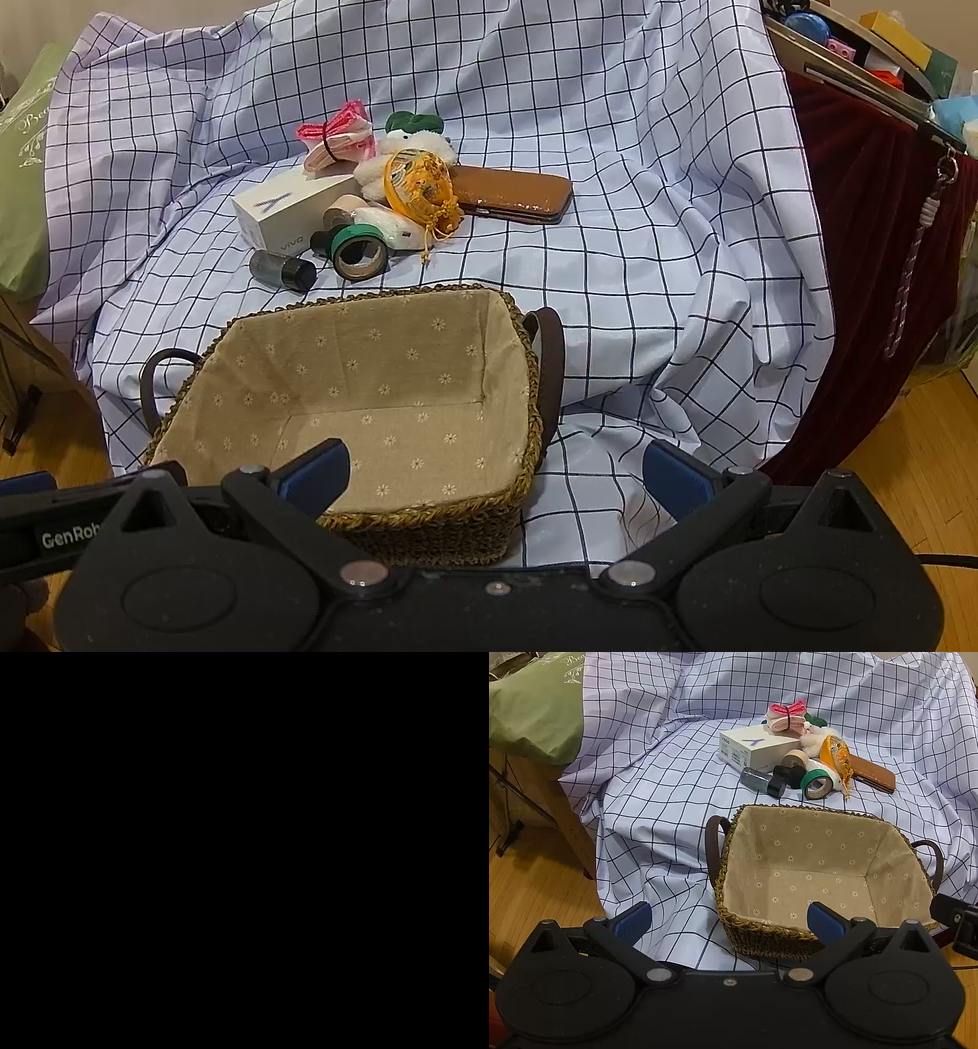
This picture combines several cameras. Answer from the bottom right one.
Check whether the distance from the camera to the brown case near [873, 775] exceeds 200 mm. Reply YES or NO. YES
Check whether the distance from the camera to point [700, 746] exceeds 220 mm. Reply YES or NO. YES
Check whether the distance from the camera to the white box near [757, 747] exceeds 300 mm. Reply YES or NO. YES
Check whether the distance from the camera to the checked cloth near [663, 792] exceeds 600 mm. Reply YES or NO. NO
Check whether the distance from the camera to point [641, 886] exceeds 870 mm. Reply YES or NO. NO
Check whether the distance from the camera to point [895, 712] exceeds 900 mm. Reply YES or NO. NO
